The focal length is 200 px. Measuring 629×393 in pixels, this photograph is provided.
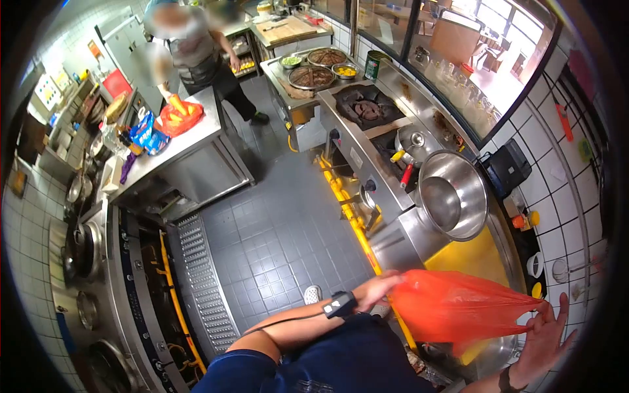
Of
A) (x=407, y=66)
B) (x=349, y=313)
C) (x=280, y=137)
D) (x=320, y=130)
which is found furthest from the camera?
(x=280, y=137)

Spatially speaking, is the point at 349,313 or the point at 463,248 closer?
the point at 349,313

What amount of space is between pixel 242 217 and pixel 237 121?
112.3 cm

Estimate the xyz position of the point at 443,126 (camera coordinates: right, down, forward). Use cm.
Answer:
(62.5, -30.8, 74.3)

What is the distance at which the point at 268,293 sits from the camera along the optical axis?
129.3 cm

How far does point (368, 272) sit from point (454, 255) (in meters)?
0.795

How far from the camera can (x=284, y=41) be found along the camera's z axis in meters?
1.242

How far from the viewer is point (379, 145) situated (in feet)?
2.694

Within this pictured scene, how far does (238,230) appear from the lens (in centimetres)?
149.4

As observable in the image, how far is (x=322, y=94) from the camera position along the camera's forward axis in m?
0.963

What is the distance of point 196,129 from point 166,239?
42.59 inches

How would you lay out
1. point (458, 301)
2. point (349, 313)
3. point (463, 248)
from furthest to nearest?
point (463, 248) → point (349, 313) → point (458, 301)

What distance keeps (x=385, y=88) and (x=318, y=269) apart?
124.1 centimetres

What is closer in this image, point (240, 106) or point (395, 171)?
point (395, 171)

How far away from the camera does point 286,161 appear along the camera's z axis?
5.772 feet

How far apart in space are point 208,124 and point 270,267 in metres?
1.037

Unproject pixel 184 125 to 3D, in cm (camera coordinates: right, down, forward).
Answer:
(-71.5, -39.0, 95.4)

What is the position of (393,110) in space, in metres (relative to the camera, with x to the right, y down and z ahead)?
(0.438, -0.428, 0.918)

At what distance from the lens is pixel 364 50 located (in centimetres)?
115.5

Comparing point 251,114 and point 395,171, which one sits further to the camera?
point 251,114

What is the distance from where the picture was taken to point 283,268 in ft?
4.498

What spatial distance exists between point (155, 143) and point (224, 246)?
3.021ft

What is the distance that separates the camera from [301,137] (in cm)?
125.5
